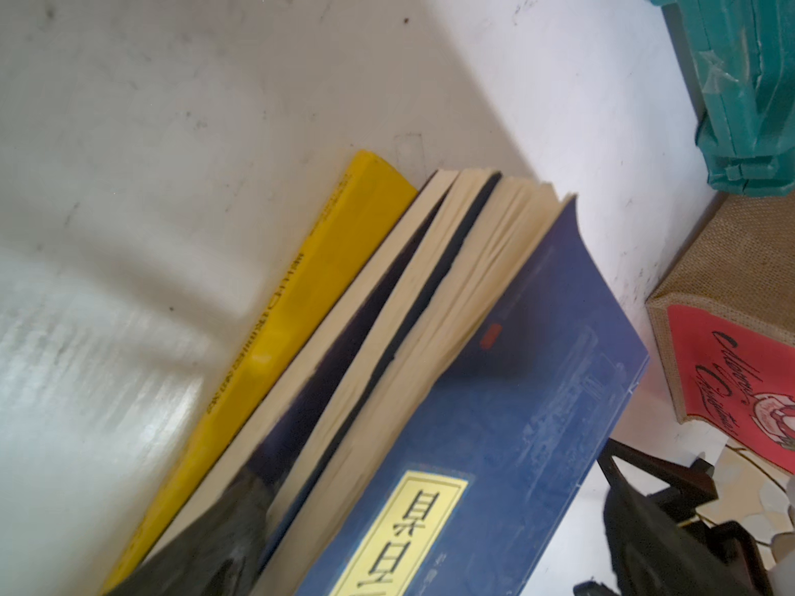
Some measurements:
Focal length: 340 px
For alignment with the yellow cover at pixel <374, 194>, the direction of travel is left.
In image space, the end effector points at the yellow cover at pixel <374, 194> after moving up.
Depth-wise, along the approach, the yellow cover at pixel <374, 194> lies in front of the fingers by 5.5 centimeters.
